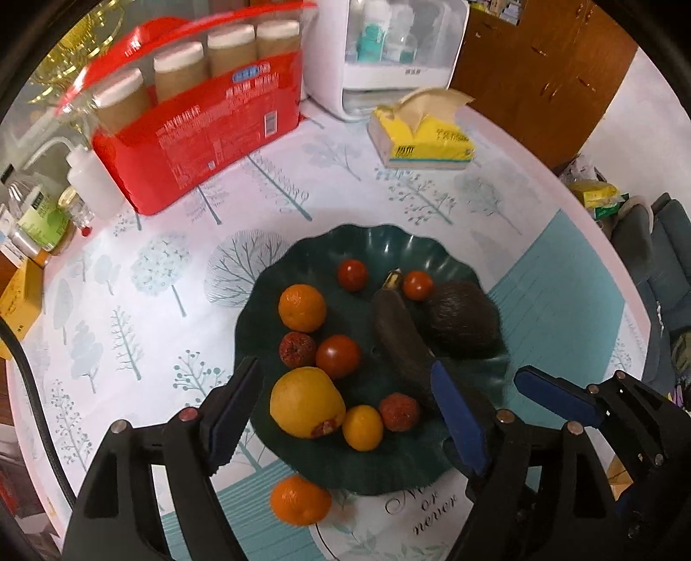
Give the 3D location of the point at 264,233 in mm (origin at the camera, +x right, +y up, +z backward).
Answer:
(-86, 64, -277)

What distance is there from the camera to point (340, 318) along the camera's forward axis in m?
0.238

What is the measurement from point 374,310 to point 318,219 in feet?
0.433

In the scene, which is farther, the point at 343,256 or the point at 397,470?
the point at 343,256

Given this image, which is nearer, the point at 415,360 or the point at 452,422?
the point at 452,422

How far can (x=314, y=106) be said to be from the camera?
400mm

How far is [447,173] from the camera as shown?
1.128 ft

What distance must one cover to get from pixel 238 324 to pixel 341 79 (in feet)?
1.166

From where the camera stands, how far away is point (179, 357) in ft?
0.705

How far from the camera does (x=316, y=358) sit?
7.96 inches

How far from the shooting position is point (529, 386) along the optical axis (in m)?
0.114

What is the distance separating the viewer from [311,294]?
209 millimetres

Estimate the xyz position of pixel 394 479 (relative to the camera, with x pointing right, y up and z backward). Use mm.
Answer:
(40, -147, -169)

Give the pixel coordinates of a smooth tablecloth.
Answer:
(143, 276)

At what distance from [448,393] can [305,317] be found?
13.5 centimetres

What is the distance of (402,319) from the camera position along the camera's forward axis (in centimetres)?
20.8

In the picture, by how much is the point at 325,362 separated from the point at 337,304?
0.062m

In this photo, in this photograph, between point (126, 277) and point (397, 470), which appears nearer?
point (397, 470)
